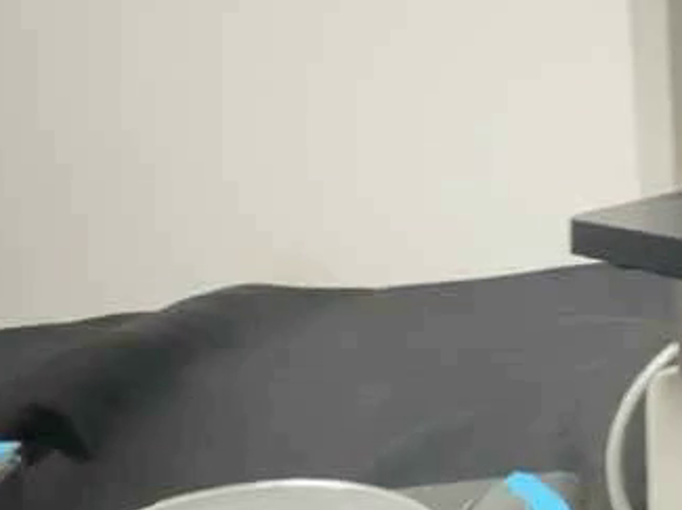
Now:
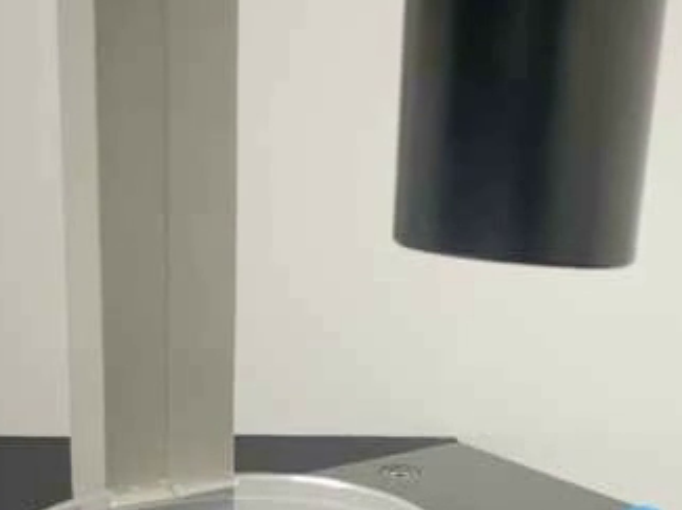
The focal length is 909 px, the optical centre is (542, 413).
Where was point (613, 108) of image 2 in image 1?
out of view
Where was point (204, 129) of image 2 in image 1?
out of view
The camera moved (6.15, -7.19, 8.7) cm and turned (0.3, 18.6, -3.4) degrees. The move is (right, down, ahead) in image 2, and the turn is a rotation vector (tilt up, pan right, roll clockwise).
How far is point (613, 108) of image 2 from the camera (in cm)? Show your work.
Same point in image 1: out of view, so can't triangulate
Estimated depth ≈ 15.0 cm
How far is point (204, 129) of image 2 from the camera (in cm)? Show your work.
Same point in image 1: out of view, so can't triangulate
Estimated depth ≈ 25.2 cm
